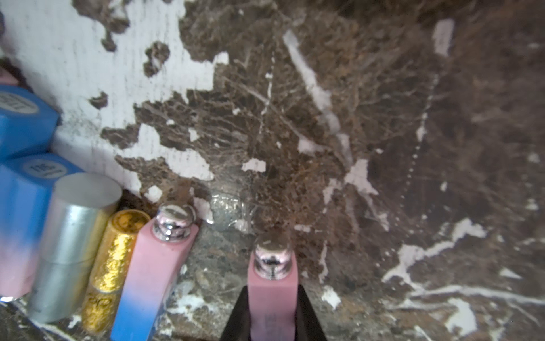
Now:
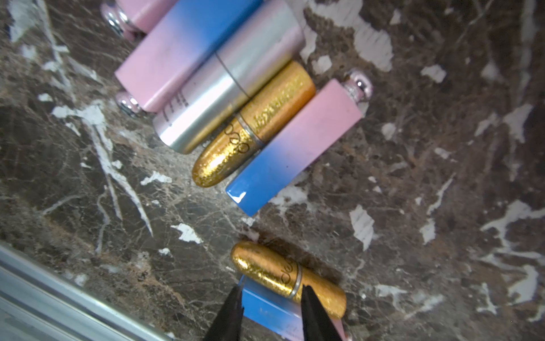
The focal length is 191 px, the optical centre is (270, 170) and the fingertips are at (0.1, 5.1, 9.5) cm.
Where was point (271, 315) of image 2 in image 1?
out of view
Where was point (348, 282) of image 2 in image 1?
out of view
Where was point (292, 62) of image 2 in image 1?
[108, 225]
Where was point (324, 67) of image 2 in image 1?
[157, 195]
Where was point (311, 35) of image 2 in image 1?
[132, 175]
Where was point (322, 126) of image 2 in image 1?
[150, 271]
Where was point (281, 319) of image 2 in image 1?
out of view
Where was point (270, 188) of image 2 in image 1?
[144, 325]
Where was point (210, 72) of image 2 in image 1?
[42, 267]
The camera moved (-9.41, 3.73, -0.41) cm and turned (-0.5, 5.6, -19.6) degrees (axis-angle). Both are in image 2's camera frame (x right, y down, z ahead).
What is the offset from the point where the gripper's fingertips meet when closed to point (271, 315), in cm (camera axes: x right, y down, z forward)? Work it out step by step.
In image 1: out of view, so can't triangulate
Depth by eye ≈ 11.3 cm
Right of the camera ≈ 0.1 cm
Down from the camera ≈ 8.0 cm
Offset = (right, down, depth) - fingertips = (0.1, 8.0, 11.3) - (0.1, 5.1, 9.5) = (0.0, 2.9, 1.8) cm
Between the fingers? no
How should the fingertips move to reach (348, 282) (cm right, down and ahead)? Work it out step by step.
In image 1: out of view, so can't triangulate
Depth by eye ≈ 12.6 cm
Right of the camera ≈ 5.2 cm
Down from the camera ≈ 6.8 cm
Offset = (right, down, depth) - fingertips = (5.2, 6.8, 12.6) - (0.1, 5.1, 9.5) = (5.1, 1.7, 3.1) cm
Between the fingers? no
